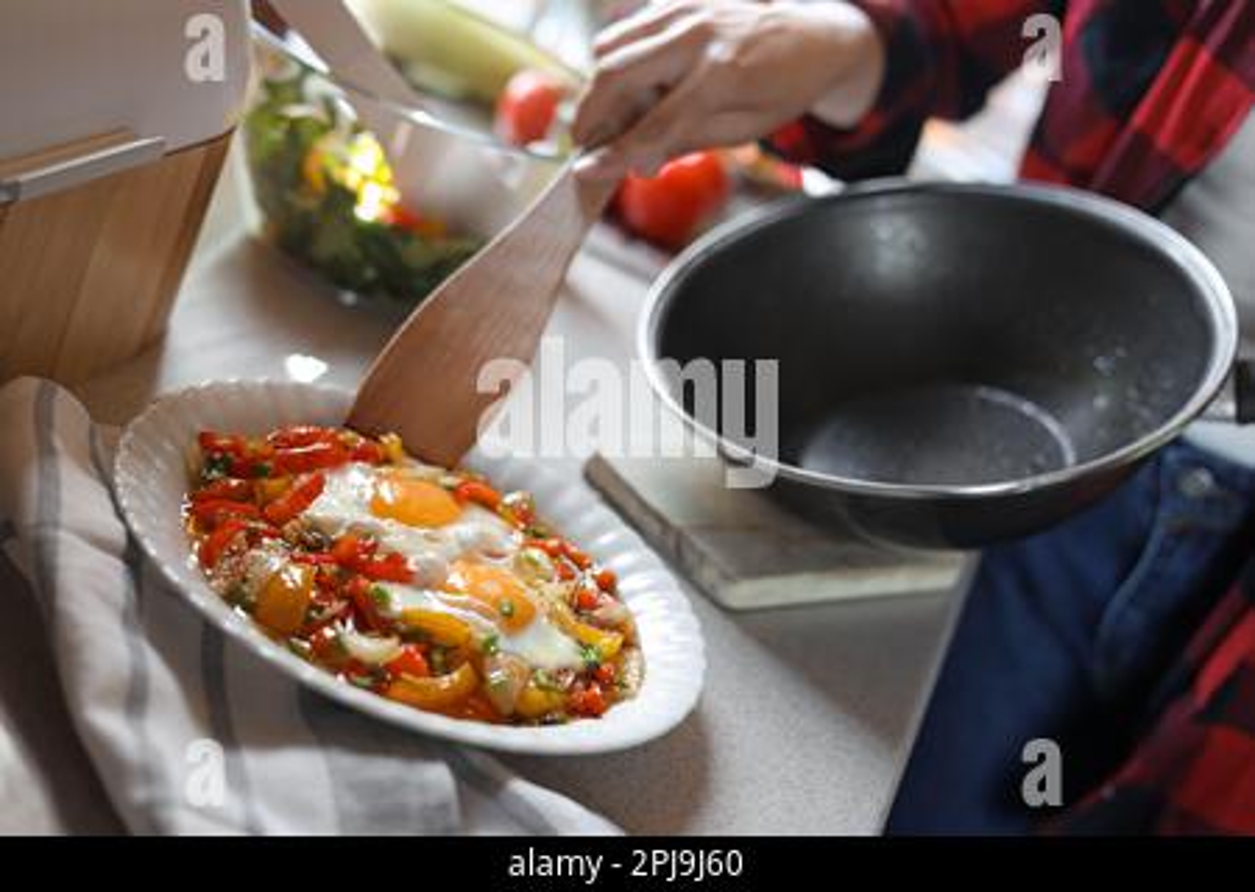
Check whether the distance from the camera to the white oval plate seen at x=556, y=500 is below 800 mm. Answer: No
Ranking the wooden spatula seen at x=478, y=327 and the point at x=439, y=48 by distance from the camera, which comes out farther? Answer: The point at x=439, y=48
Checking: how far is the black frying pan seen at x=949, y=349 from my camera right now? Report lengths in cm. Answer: 133.3 cm
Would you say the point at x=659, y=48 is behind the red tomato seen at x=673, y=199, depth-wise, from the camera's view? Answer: No
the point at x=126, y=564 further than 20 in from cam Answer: Yes
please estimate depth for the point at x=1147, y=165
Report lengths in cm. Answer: 135.0 cm
